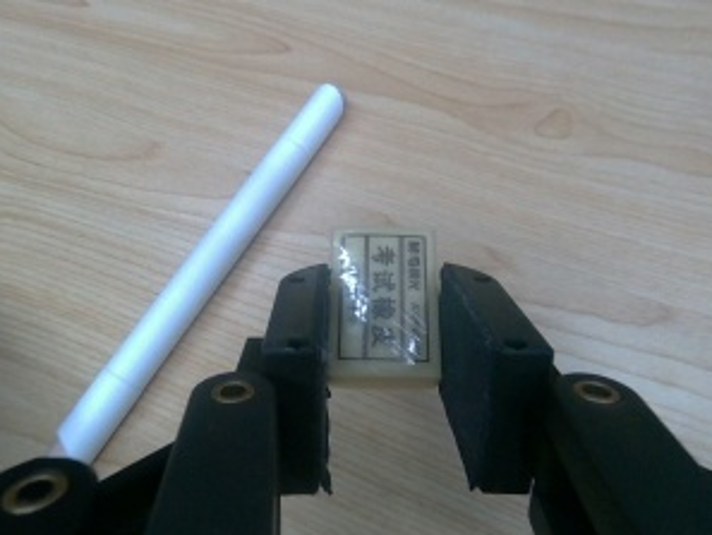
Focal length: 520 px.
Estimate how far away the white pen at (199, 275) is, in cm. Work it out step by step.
Real size: about 1.1 cm
Endpoints: (185, 264), (216, 287)
Apparent size = sqrt((216 - 185)^2 + (287 - 264)^2) = 39 px
Depth = focal length * real size / apparent size = 520 * 1.1 / 39 = 14.7 cm
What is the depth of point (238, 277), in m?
0.165
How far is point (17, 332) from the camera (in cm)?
16.3
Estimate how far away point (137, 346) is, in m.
0.147
